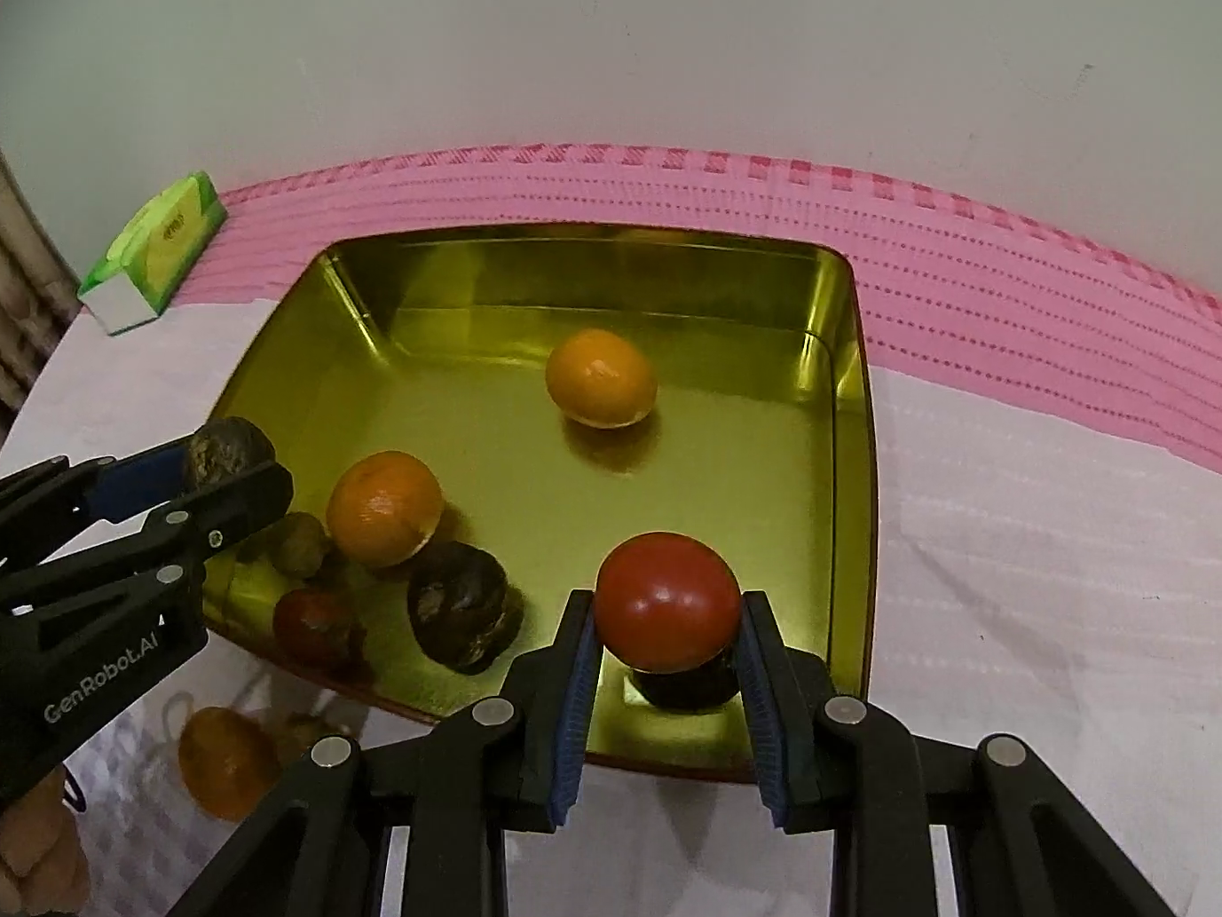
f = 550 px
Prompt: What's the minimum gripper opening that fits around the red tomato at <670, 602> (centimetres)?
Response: 3.0 centimetres

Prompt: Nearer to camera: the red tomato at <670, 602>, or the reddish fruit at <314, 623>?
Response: the red tomato

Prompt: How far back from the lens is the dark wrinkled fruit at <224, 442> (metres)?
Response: 0.128 metres

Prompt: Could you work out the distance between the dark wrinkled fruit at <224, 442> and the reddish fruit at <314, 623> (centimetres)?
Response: 6.4 centimetres

